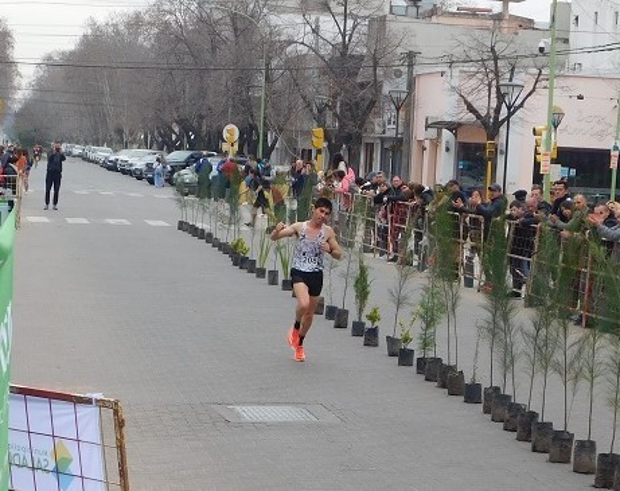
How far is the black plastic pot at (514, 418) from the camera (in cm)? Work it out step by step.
Edge pixels: (517, 402), (509, 431)
Real span ~ 23.6 cm
Apparent span = sqrt((517 - 509)**2 + (431 - 402)**2) = 30 px
Focal length ~ 1470 px
Distance = focal length * real span / apparent span = 1470 * 23.6 / 30 = 1156.4 cm
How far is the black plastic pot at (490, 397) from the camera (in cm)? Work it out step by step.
Edge pixels: (492, 385), (490, 414)
Real span ~ 23.9 cm
Apparent span = sqrt((492 - 490)**2 + (414 - 385)**2) = 29 px
Distance = focal length * real span / apparent span = 1470 * 23.9 / 29 = 1211.5 cm
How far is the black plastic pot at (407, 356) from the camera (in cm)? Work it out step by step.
Edge pixels: (406, 347), (406, 366)
Real span ~ 19.1 cm
Apparent span = 366 - 347 = 19 px
Distance = focal length * real span / apparent span = 1470 * 19.1 / 19 = 1477.7 cm
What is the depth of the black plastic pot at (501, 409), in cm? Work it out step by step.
Edge pixels: (504, 393), (494, 421)
Real span ~ 24.1 cm
Apparent span = sqrt((504 - 494)**2 + (421 - 393)**2) = 30 px
Distance = focal length * real span / apparent span = 1470 * 24.1 / 30 = 1180.9 cm
